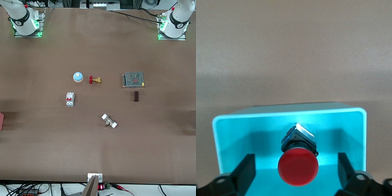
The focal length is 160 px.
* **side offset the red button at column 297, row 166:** 2 millimeters right
